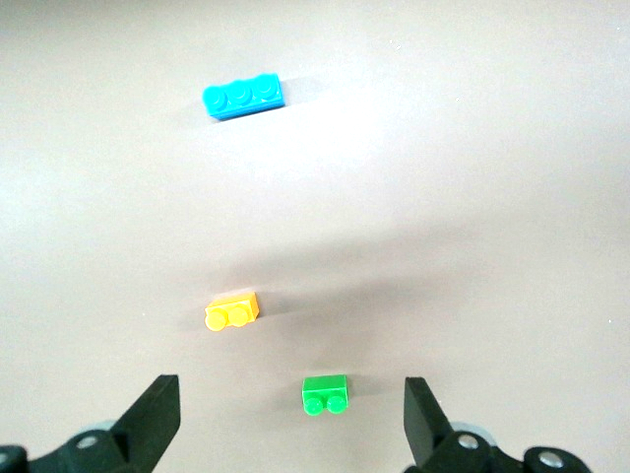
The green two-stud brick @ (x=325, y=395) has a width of 2.5 inches.
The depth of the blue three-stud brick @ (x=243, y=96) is 18.0 inches.
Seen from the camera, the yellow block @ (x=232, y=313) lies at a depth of 19.7 inches.
